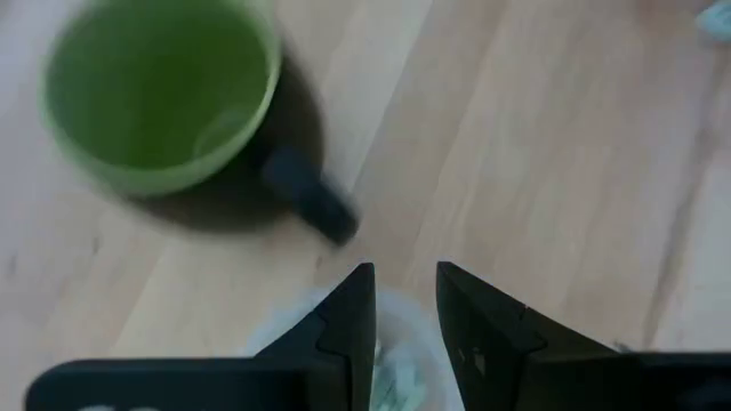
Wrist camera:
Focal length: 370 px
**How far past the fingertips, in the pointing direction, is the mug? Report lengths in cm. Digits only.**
7.7

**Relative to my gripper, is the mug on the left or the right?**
left

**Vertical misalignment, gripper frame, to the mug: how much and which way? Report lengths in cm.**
up 5.6

